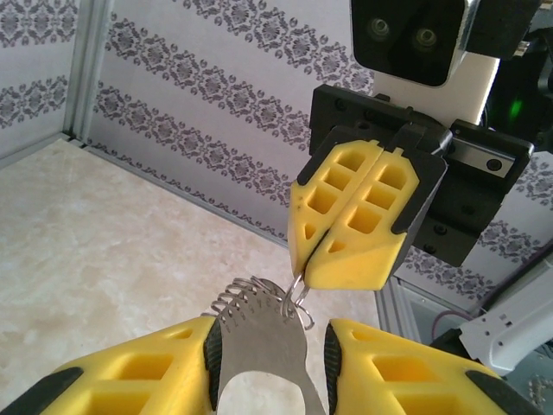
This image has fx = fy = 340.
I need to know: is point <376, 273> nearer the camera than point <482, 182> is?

yes

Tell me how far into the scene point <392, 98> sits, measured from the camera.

Around 17.2 cm.

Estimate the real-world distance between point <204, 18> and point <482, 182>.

Estimated: 58.3 cm.

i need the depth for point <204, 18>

It's roughly 59.1 cm from the lens.

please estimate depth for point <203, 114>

Close to 67.9 cm.

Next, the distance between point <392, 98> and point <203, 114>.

56.0 cm or so.

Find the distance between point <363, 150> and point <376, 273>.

5.2 cm

